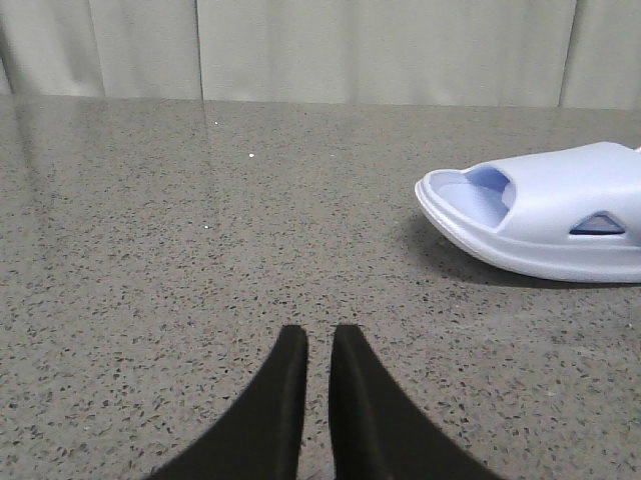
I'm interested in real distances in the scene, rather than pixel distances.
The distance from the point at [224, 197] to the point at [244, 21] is 29.1 cm.
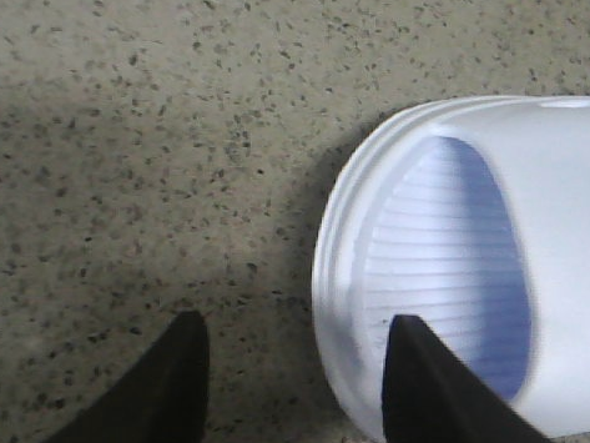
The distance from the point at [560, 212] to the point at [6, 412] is 14.4 cm.
